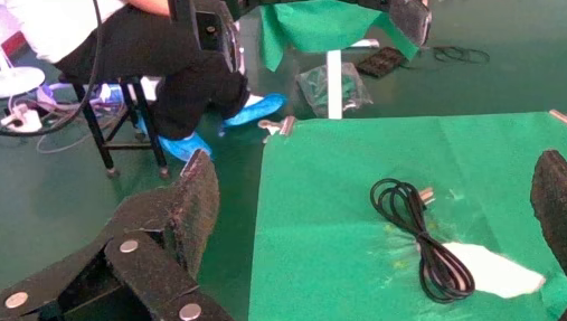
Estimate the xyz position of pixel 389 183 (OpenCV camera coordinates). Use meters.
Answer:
(0.175, 0.038, 0.789)

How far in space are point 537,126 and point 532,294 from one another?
0.409 metres

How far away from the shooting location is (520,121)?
0.901m

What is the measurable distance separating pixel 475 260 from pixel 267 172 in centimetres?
36.4

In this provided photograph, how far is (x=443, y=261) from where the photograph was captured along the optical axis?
25.65 inches

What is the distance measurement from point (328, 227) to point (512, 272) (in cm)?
26.2

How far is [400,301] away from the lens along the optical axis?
60.8 cm

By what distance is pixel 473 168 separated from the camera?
0.804m

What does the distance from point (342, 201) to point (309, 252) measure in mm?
114

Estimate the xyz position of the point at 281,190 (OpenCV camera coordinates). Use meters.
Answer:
(-0.001, 0.048, 0.801)

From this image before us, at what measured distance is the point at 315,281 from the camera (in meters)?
0.647

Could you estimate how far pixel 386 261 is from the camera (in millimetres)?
663

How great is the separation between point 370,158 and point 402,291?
28.7 cm

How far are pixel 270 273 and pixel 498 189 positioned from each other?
38.9cm

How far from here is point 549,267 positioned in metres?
0.627

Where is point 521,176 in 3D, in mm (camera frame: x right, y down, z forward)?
(398, 27, 776)

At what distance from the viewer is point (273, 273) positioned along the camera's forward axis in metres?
0.667

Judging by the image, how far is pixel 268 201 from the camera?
78.1cm
